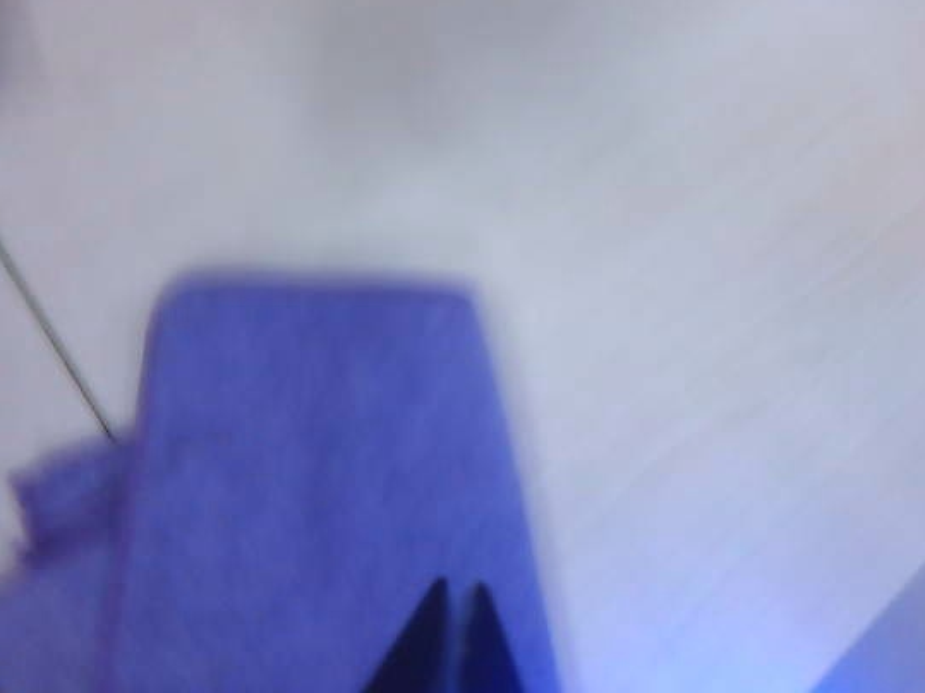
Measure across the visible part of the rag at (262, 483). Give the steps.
Physical span ≈ 16.7 cm
Opposite edges: (16, 483), (519, 483)
Span in the image = 519 − 16 = 503 px
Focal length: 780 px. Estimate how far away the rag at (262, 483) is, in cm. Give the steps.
Distance = focal length × physical span ÷ span in the image = 780 × 16.7 ÷ 503 = 25.9 cm
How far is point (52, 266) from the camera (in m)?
0.281
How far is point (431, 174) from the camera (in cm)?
33.0
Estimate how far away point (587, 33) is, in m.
0.371
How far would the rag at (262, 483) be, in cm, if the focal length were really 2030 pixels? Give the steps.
Distance = focal length × physical span ÷ span in the image = 2030 × 16.7 ÷ 503 = 67.4 cm
